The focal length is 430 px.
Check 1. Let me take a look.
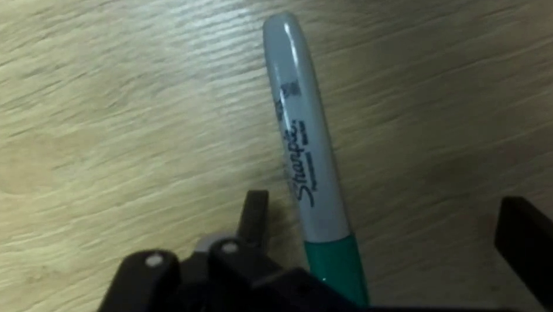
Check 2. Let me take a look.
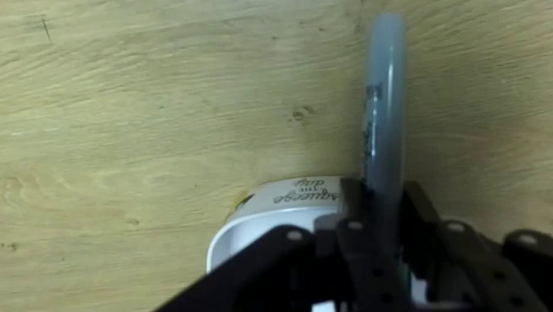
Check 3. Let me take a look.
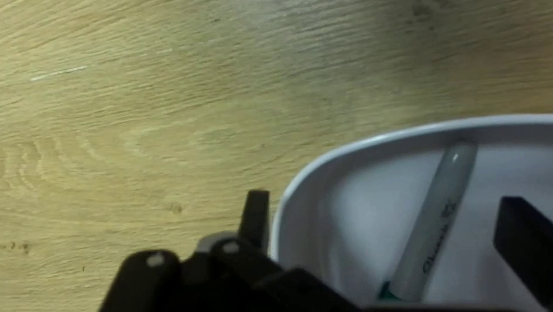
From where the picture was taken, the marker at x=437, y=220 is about 8.5 inches away.
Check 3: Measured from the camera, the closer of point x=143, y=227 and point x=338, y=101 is point x=338, y=101.
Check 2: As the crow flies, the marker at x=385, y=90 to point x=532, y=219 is 11.8 inches.
